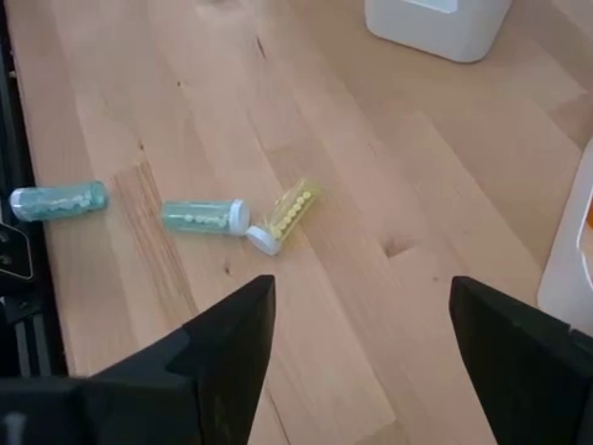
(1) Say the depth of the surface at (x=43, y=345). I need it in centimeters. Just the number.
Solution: 29.9
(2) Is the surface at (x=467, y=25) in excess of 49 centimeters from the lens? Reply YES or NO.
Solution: NO
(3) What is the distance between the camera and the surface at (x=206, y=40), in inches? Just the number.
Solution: 16.4
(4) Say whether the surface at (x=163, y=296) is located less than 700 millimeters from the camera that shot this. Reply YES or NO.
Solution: YES
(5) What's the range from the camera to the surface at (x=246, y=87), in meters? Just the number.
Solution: 0.383
